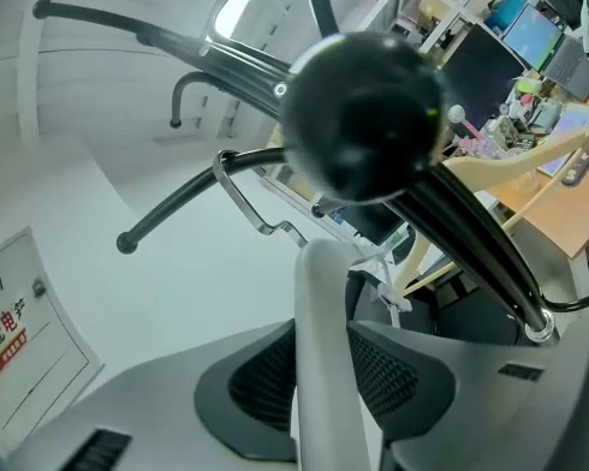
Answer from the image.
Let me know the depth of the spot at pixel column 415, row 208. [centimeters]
12.4 cm
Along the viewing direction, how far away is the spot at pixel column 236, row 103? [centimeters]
185.0 cm
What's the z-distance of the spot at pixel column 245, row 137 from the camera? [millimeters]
2066 mm
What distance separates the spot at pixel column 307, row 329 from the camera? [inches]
3.8 in
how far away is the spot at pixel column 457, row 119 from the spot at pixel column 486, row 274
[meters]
0.846 m
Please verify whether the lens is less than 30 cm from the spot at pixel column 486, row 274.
Yes
